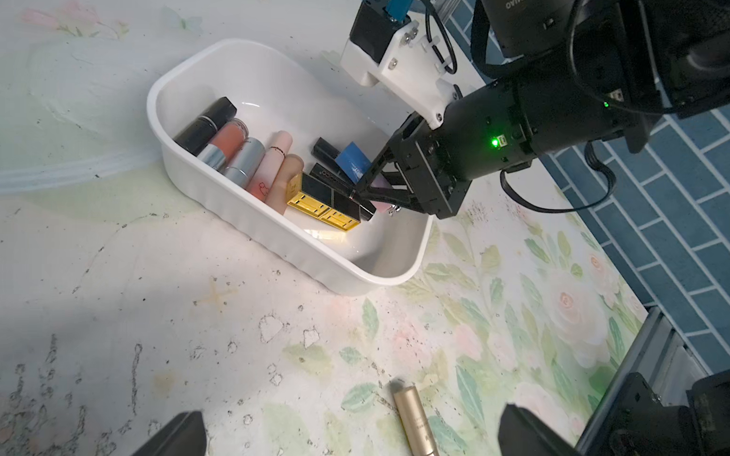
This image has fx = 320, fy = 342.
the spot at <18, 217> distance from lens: 205 millimeters
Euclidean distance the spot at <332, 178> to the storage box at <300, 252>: 95 millimeters
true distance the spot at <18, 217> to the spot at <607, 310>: 711 millimeters
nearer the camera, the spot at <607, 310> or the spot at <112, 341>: the spot at <112, 341>
